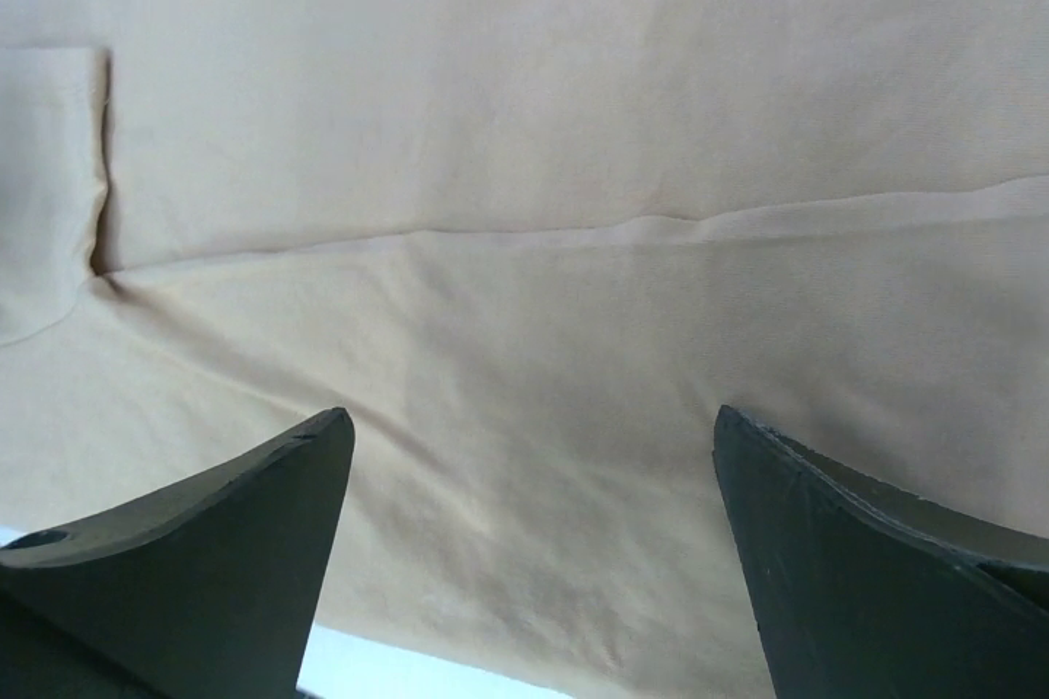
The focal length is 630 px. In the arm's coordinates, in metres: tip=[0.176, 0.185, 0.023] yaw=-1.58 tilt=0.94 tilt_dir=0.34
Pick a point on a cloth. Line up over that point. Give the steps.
Cloth: pixel (12, 98)
Going straight down, the gripper lands at: (565, 415)
Error right in the image ≈ -0.259 m
Error up in the image ≈ 0.125 m
Image right, in the arm's axes = (cos(yaw), sin(yaw)) = (cos(-1.58), sin(-1.58)) = (-0.009, -1.000)
Image up, in the arm's axes = (-sin(yaw), cos(yaw)) = (1.000, -0.009)
Move = error right × image right + error up × image up = -0.259 × (-0.009, -1.000) + 0.125 × (1.000, -0.009) = (0.127, 0.258) m
Goal = tip + move = (0.176, 0.185) + (0.127, 0.258) = (0.303, 0.443) m
Distance to move = √(0.127² + 0.258²) = 0.288 m
Lined up before moving (within 0.02 m)? 0.288 ≥ 0.02, so no
